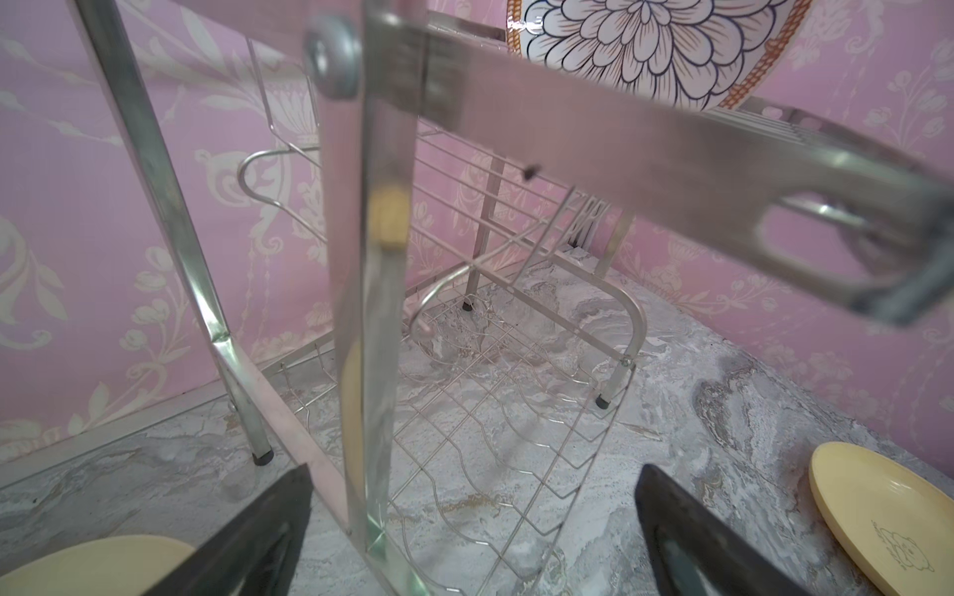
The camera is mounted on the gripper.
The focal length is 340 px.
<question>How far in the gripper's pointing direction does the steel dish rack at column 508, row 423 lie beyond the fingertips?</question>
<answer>Something like 22.1cm.</answer>
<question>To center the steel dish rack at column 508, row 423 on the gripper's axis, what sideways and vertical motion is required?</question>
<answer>It's 4.4cm to the right and 21.3cm down.</answer>
